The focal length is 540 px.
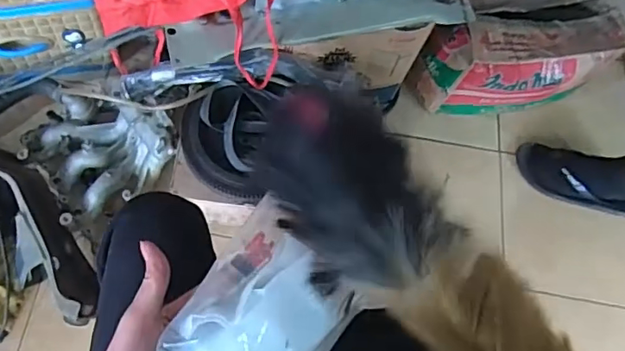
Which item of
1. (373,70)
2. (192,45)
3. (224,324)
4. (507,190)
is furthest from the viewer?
(507,190)

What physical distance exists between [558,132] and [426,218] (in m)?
0.998

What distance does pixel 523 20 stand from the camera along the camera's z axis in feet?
3.702

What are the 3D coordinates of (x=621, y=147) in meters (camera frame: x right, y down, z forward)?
(0.647, -0.064, 1.281)

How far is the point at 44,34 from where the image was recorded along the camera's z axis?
1.027 meters

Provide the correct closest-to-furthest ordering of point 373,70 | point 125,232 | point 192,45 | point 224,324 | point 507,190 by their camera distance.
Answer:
1. point 224,324
2. point 125,232
3. point 192,45
4. point 373,70
5. point 507,190

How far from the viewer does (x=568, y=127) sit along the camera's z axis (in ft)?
4.200

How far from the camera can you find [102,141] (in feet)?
3.352

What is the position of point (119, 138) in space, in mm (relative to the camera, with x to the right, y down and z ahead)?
(-387, -74, 1035)

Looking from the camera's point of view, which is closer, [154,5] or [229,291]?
[229,291]

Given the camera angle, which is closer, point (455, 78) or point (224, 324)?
point (224, 324)

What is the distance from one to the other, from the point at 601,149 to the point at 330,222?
1066 mm

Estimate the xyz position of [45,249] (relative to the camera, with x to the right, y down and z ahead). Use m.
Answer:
(-0.474, 0.132, 0.906)

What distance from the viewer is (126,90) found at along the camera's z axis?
1.041 metres

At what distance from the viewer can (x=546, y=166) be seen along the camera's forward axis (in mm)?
1214

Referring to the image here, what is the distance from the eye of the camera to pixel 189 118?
973 millimetres

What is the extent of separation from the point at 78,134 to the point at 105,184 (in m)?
0.127

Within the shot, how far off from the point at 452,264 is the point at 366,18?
0.671m

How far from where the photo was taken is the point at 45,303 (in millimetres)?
970

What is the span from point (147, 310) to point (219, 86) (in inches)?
26.13

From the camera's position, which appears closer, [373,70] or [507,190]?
[373,70]

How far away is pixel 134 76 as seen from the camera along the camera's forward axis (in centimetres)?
104.8

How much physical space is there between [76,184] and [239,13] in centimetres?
48.7
